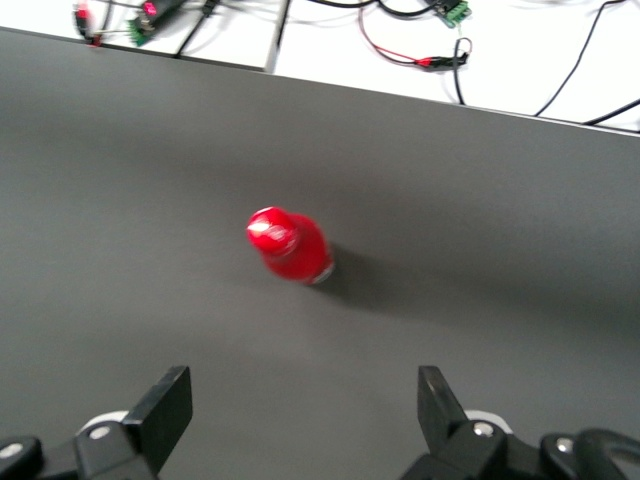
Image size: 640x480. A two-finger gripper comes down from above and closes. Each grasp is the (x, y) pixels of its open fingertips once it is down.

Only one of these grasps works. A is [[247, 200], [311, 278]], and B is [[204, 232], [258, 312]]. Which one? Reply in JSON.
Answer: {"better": "A", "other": "misses"}

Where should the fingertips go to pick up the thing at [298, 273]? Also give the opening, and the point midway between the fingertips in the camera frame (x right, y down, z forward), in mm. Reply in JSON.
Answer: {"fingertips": [[261, 272], [311, 214]], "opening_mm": 51, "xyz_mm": [-26, 2, 259]}

